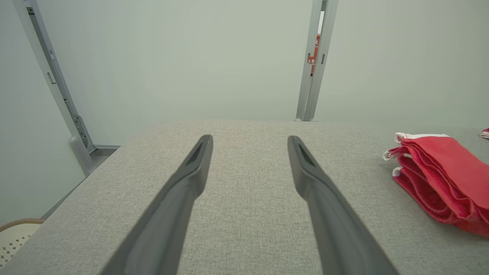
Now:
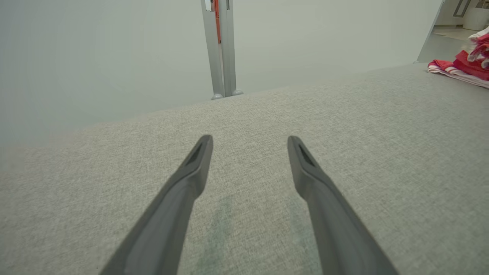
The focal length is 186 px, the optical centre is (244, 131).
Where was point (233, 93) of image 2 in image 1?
[310, 120]
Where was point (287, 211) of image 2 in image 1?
[334, 170]
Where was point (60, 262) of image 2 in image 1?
[249, 160]
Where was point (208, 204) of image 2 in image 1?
hidden
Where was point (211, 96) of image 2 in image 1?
[293, 119]
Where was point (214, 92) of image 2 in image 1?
[296, 117]
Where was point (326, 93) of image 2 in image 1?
[378, 132]
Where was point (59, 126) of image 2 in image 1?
[197, 116]
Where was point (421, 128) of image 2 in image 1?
hidden
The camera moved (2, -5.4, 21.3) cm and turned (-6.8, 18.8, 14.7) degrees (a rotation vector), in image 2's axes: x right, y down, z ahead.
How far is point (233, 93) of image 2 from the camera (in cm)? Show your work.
Same point in image 1: (310, 120)
Lens distortion: small
Without the rotation = (310, 120) rotated by (6.8, -18.8, -14.7) degrees = (240, 91)
Parallax in x = 240 - 233 = 7 px, too small to triangulate
Depth ≈ 61.1 cm
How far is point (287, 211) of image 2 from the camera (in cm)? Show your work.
Same point in image 1: (334, 170)
Lens distortion: small
Without the rotation = (334, 170) rotated by (6.8, -18.8, -14.7) degrees = (270, 131)
Parallax in y = 131 - 211 = -80 px
Pixels from centre = 131 - 131 = 0 px
Depth = (focal length * move down - pixels from centre * move ahead) / parallax = (186 * (-5.4) - 0 * 21.3) / (-80) = (-1004.4 - 0) / (-80) = -1004.4 / (-80) = 12.6 cm
